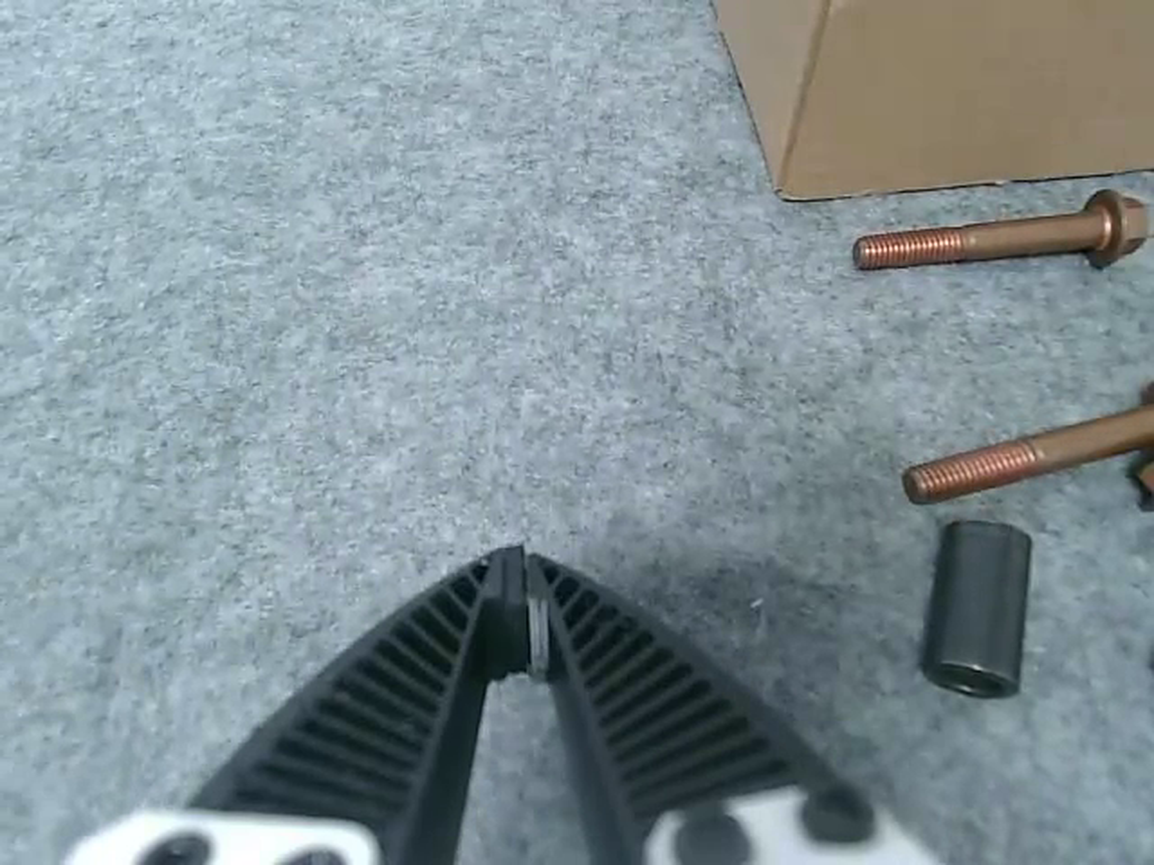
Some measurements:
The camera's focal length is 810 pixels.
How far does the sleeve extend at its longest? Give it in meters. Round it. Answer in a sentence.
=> I make the sleeve about 0.04 m.
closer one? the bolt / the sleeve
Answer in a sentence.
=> It's the sleeve.
